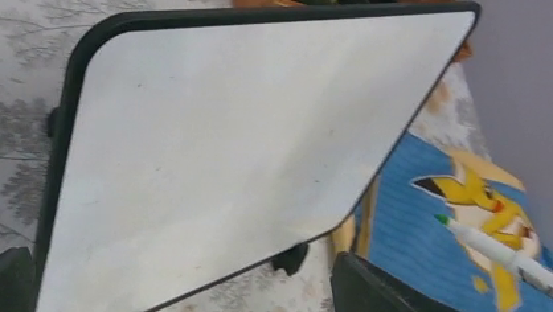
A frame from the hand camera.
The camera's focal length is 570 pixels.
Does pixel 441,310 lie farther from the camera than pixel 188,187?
No
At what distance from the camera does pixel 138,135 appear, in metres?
Roughly 0.231 m
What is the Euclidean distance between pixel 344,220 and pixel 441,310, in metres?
Roughly 0.390 m
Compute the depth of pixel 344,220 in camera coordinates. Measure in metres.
Roughly 0.493 m
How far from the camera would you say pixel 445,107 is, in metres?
Roughly 0.764 m
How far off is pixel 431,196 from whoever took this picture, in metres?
Roughly 0.635 m
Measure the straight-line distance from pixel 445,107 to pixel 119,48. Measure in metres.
Roughly 0.631 m
